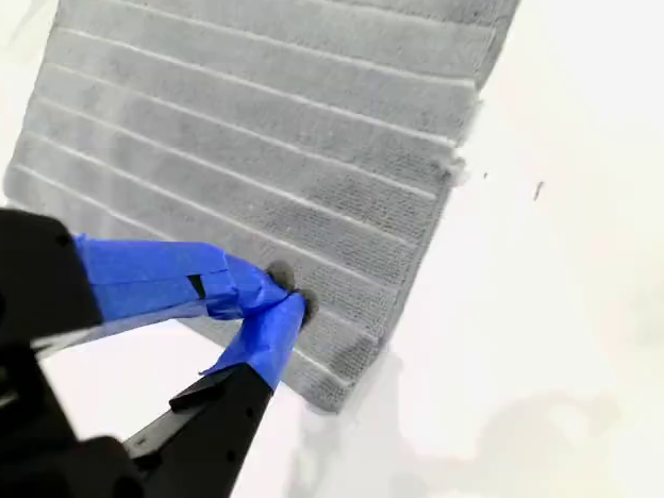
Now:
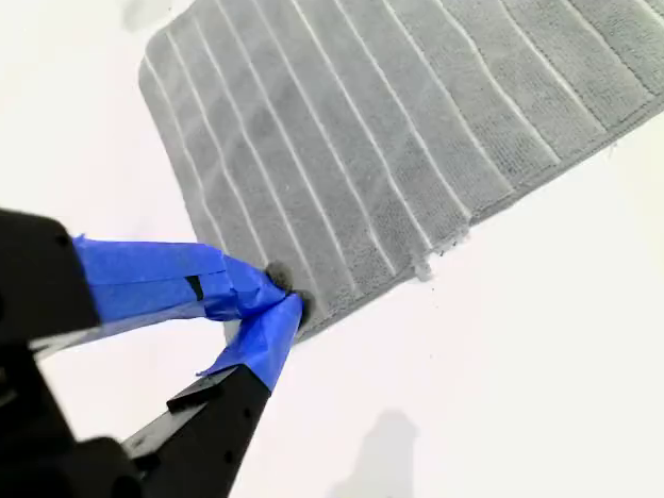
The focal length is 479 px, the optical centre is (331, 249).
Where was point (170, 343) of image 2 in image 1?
[84, 390]
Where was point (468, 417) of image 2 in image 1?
[390, 479]
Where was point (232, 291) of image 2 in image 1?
on the gripper
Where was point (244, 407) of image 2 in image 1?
on the gripper
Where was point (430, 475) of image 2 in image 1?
out of view
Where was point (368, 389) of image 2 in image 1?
[289, 447]
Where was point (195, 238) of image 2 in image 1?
hidden
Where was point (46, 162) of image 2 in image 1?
out of view
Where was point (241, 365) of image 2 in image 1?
on the gripper
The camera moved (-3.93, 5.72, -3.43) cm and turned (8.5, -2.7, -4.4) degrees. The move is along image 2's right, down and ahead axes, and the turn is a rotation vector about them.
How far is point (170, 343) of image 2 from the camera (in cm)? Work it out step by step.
Match in image 1: (84, 390)
Lens distortion: small
Corrected for the turn = (84, 390) rotated by (-8.5, 2.7, 4.4) degrees = (87, 447)
Parallax in y = 447 - 343 = 104 px
Pixels from centre = 447 - 249 = 198 px
Depth = (focal length × move down - pixels from centre × move ahead) / parallax = (479 × 5.72 - 198 × (-3.43)) / 104 = (2739.88 - (-679.14)) / 104 = 3419.02 / 104 = 32.9 cm
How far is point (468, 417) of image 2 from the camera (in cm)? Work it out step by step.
Match in image 1: (390, 479)
Lens distortion: small
Corrected for the turn = (390, 479) rotated by (-8.5, 2.7, 4.4) degrees = (397, 581)
Parallax in y = 581 - 417 = 164 px
Pixels from centre = 581 - 249 = 332 px
Depth = (focal length × move down - pixels from centre × move ahead) / parallax = (479 × 5.72 - 332 × (-3.43)) / 164 = (2739.88 - (-1138.76)) / 164 = 3878.64 / 164 = 23.7 cm
